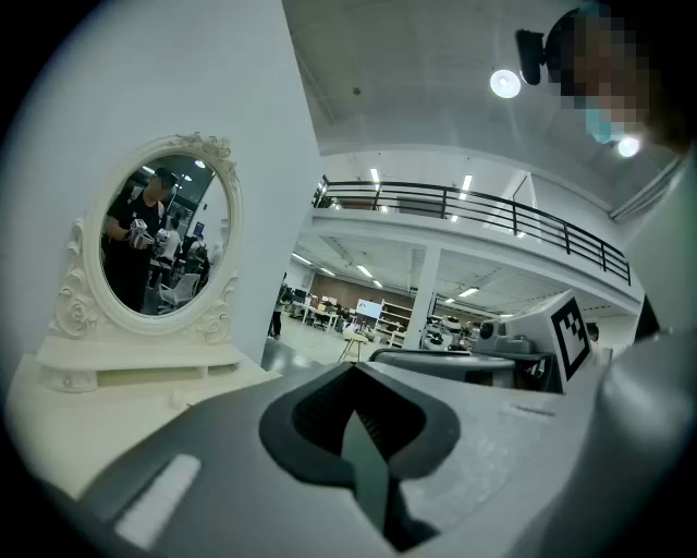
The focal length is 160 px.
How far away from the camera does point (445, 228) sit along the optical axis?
223.2cm

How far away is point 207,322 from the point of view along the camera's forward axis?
0.521m

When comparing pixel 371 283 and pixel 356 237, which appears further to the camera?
pixel 371 283

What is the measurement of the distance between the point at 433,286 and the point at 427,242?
0.679m

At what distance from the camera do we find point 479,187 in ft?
10.445

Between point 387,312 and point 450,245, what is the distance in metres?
2.949

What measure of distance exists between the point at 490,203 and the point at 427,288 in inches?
85.31

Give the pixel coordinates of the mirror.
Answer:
(163, 235)

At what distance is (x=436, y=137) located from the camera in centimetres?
246.8

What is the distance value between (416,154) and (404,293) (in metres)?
3.740

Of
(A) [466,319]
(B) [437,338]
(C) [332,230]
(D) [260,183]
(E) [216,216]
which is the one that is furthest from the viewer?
(A) [466,319]

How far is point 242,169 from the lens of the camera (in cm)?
53.1

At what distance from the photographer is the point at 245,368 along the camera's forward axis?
2.067ft

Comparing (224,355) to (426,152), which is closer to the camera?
(224,355)

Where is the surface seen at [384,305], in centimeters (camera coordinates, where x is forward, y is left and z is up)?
(482.9, -103.8, -74.8)

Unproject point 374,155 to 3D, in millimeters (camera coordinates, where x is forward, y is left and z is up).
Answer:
(3669, -621, 3274)

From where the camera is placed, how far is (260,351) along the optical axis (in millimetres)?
886

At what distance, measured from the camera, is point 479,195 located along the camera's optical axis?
7.611ft
